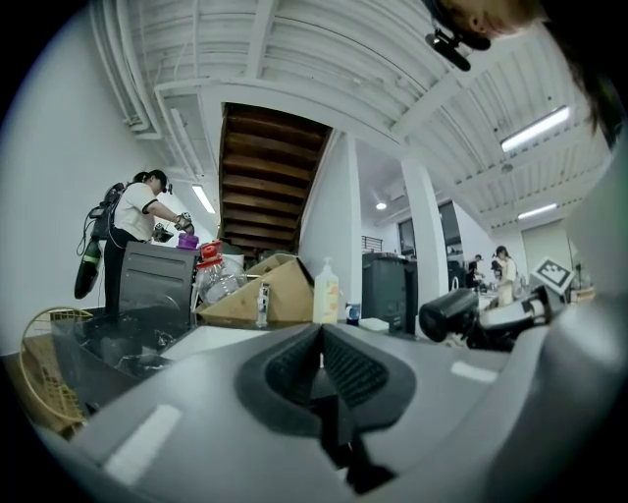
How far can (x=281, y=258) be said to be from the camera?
1.06 m

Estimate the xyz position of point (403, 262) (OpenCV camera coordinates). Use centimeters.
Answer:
(90.0, 12.7, 140.0)

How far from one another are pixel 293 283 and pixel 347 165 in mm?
1271

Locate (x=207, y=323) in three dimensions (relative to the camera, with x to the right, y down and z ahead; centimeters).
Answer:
(-42.4, 28.5, 46.5)

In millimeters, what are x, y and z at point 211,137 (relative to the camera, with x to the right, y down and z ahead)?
(-1322, -1430, 1353)

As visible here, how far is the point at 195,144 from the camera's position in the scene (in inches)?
62.17

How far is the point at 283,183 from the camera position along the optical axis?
202.2 centimetres

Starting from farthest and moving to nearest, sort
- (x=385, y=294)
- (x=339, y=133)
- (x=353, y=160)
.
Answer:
(x=339, y=133), (x=353, y=160), (x=385, y=294)

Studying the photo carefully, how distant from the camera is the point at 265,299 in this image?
22.39 inches

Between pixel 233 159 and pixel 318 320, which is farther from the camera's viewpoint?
pixel 233 159

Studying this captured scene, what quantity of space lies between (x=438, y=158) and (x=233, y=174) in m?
3.26

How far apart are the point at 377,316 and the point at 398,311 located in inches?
10.30

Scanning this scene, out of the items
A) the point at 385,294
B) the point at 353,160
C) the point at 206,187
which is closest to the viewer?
the point at 385,294

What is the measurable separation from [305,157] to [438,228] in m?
1.77

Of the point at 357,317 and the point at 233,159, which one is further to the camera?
the point at 233,159

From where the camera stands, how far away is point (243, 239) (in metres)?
2.62

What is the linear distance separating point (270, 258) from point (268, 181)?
136.5 cm

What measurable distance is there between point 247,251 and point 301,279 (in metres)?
2.44

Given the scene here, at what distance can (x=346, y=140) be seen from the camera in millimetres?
1423

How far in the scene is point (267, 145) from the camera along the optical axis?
1.54m

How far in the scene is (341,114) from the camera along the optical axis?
3.959 ft

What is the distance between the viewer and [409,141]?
1583mm

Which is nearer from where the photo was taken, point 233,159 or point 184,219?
point 184,219
